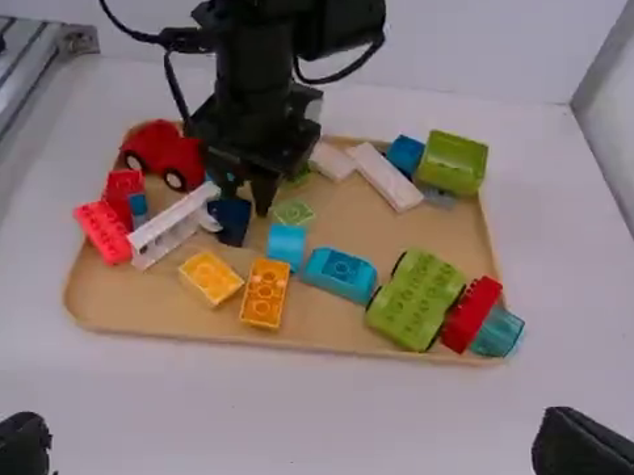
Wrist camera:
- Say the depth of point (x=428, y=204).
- Approximately 54.9 cm.
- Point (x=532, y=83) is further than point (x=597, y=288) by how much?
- Approximately 18.3 cm.
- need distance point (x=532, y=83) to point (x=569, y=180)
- Approximately 15.8 cm.
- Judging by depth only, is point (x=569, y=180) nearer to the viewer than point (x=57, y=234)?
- No.
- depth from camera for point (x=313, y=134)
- Approximately 43.5 cm.
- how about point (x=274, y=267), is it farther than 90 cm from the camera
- No.
